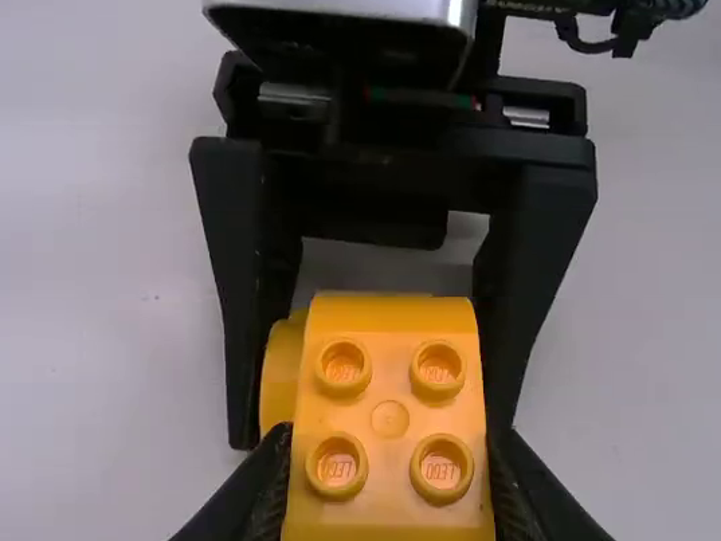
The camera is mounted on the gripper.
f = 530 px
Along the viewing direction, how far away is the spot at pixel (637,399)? 160 mm.
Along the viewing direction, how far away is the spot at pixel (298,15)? 79 mm.
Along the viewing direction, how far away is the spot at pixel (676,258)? 199 mm.
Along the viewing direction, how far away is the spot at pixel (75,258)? 198 mm.
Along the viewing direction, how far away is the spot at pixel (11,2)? 340 mm.
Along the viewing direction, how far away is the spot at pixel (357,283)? 190 mm.
